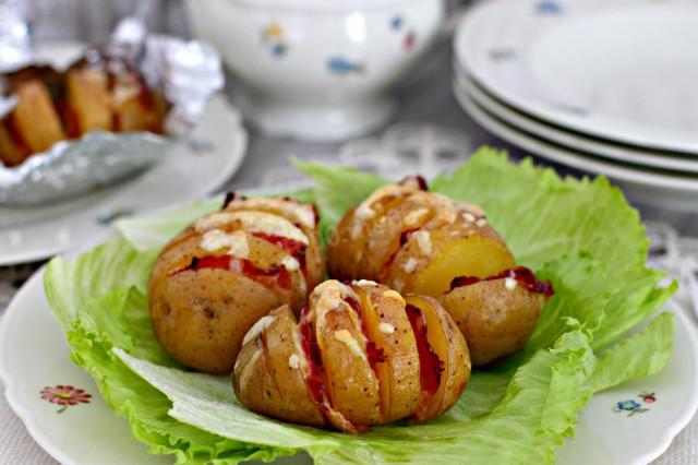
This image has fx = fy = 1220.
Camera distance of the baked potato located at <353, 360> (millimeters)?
398
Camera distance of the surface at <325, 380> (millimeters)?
402
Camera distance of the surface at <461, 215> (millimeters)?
469
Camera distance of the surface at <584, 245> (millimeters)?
508
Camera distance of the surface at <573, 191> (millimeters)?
522
